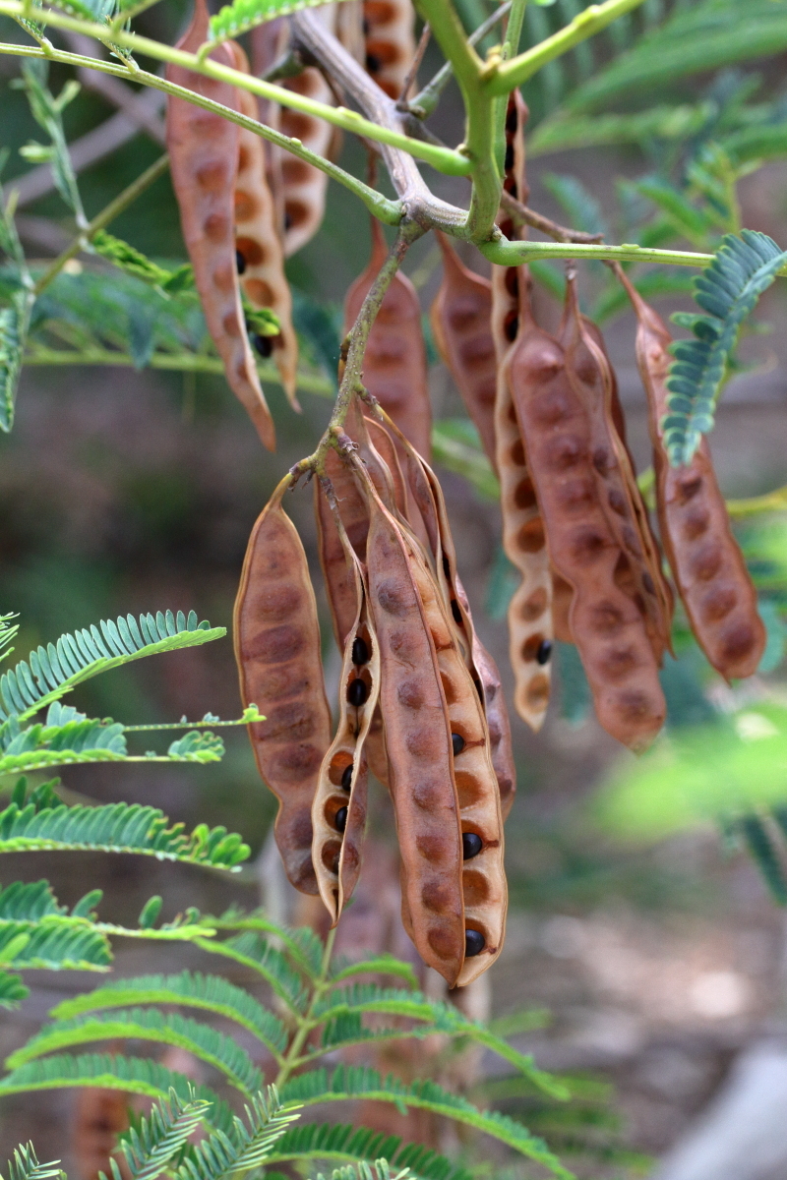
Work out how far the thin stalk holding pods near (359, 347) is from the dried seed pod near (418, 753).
8cm
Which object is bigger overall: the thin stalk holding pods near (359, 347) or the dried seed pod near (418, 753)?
the dried seed pod
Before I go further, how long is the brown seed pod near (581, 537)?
10cm
